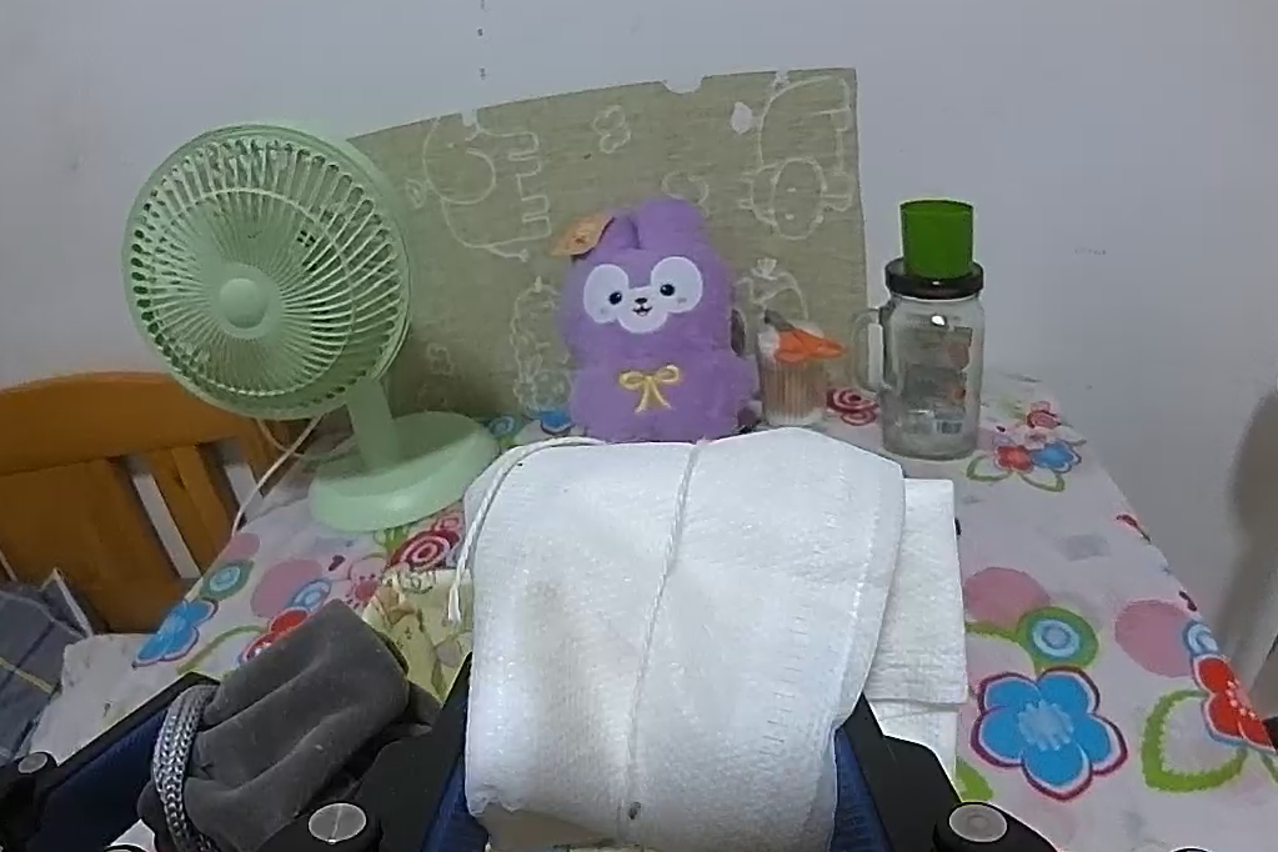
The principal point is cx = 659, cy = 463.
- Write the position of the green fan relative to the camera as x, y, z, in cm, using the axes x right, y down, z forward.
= (-24.5, -14.2, 42.0)
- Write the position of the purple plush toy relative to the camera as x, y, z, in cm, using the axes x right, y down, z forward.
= (-0.8, -11.8, 55.9)
